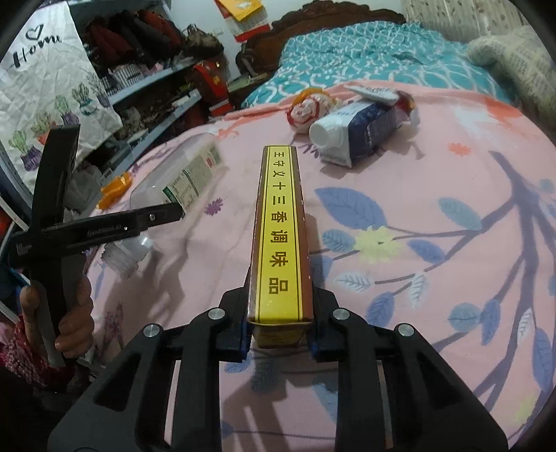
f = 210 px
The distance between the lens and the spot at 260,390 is 99 millimetres.
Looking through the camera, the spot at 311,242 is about 160 millimetres away.
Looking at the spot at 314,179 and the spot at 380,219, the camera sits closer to the spot at 380,219.
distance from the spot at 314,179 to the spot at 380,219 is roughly 85 millimetres
